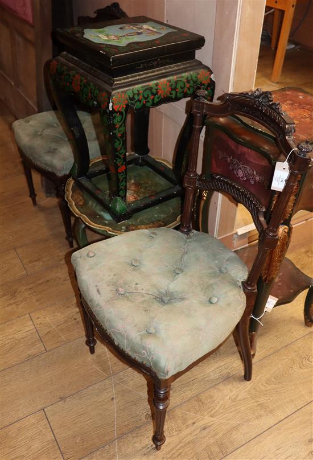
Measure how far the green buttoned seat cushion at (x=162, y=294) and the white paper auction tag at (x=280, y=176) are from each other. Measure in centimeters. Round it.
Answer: It's about 40 cm.
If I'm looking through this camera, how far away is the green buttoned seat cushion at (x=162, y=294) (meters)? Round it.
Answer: The camera is 1.60 m from the green buttoned seat cushion at (x=162, y=294).
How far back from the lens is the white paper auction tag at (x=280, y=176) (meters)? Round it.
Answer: It's roughly 1.50 m from the lens.
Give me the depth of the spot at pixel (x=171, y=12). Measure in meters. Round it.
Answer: Roughly 1.94 m.
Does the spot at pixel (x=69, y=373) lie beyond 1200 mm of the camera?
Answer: Yes.
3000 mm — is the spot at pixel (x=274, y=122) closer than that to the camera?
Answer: Yes.
